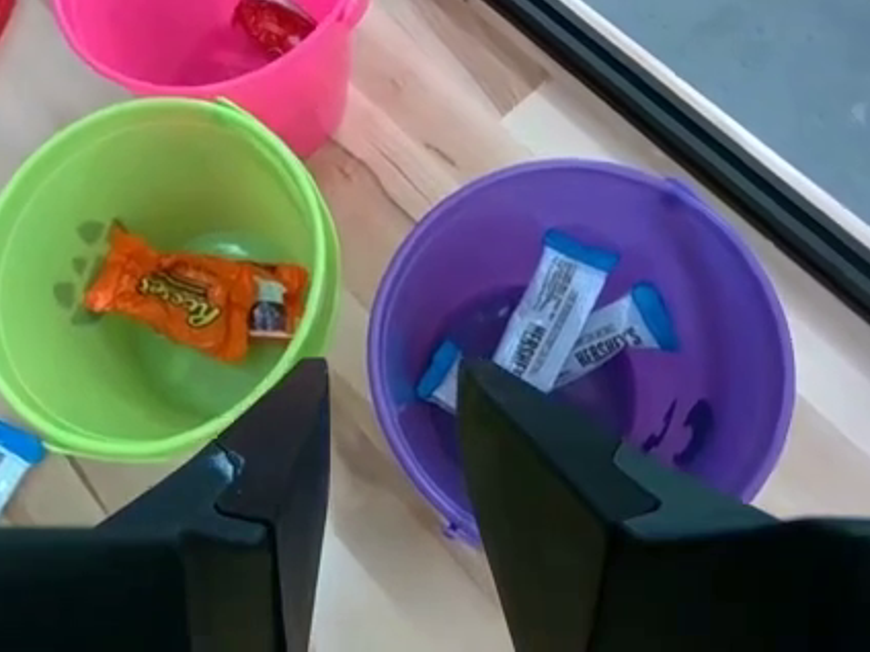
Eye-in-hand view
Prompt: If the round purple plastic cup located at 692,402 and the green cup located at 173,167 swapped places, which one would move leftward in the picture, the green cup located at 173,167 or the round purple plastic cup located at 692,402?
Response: the round purple plastic cup

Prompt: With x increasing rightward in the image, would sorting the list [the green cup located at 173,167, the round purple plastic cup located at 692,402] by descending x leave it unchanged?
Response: no

